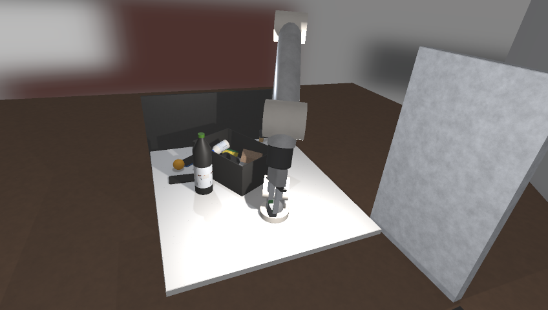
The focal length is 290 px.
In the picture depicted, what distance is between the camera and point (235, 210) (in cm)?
135.7

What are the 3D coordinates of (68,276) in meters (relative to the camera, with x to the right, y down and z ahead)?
(-1.408, 0.836, 2.008)

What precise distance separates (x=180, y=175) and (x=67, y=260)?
1320 millimetres

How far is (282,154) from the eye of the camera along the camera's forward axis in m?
0.779

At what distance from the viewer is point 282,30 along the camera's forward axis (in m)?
0.970

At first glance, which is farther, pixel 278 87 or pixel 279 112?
pixel 278 87

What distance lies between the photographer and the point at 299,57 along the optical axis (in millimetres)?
912

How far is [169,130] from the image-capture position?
1997 millimetres

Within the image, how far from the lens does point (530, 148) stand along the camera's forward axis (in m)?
1.490

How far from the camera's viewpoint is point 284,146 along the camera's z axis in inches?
30.33

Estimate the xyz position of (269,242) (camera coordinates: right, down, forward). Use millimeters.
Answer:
(-17, 357, 1194)

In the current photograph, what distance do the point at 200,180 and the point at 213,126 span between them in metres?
0.785

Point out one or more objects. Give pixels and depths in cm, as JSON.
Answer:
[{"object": "box", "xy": [249, 155], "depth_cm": 153.4}, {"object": "phone", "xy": [181, 179], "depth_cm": 153.3}, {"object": "bottle", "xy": [221, 146], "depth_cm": 156.9}]

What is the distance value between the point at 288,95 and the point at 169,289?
74.8 cm

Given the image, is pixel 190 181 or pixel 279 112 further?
pixel 190 181

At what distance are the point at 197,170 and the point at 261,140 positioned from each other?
27.35 inches

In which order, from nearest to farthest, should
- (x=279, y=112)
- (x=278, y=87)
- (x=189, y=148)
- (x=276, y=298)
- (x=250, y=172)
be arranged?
(x=279, y=112) → (x=278, y=87) → (x=250, y=172) → (x=189, y=148) → (x=276, y=298)

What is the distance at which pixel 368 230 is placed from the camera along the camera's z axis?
129.5cm
